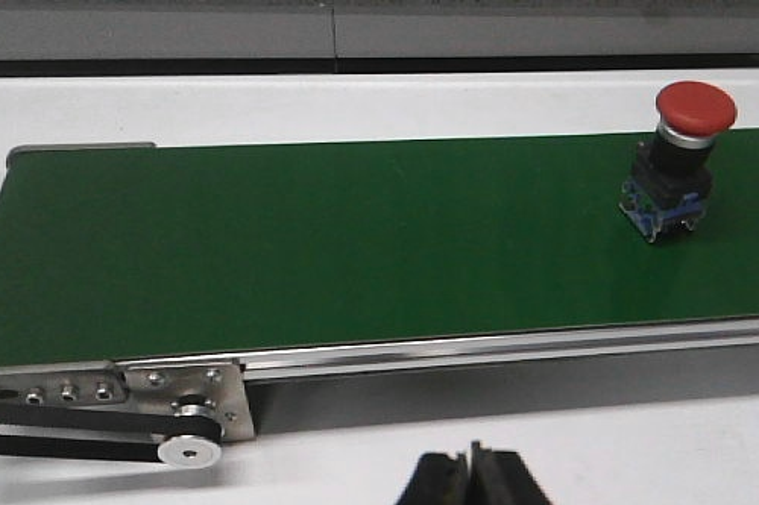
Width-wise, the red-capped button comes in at 34 mm.
